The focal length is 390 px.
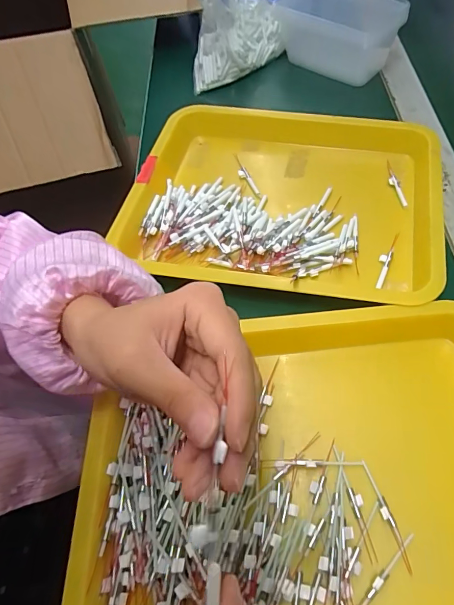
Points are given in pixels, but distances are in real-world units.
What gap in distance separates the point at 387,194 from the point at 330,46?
261 millimetres

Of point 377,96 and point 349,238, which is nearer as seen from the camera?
point 349,238

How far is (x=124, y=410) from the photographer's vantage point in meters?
0.33

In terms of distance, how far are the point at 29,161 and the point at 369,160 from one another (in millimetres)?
481

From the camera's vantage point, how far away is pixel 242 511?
0.28m

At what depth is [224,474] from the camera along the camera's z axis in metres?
0.16

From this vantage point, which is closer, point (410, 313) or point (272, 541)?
point (272, 541)

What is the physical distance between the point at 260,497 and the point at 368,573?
90 millimetres

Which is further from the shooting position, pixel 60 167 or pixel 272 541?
pixel 60 167

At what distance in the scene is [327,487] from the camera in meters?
0.28

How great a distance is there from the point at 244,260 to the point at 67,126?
396mm

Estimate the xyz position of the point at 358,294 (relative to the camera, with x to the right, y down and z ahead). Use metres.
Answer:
(0.122, -0.007, 0.333)

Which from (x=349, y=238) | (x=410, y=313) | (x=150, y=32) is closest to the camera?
(x=410, y=313)

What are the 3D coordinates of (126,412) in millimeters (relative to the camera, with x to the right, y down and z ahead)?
(-75, 89, 328)

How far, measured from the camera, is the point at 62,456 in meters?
0.35

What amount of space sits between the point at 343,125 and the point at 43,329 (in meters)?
0.41

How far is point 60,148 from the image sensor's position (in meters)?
0.62

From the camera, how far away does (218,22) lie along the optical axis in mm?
563

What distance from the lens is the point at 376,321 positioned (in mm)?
323

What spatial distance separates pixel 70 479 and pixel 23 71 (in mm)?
562

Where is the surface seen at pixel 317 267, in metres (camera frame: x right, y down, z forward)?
(0.097, -0.036, 0.386)

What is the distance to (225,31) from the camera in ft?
1.89

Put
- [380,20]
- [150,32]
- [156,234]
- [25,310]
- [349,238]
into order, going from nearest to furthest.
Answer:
[25,310]
[349,238]
[156,234]
[380,20]
[150,32]
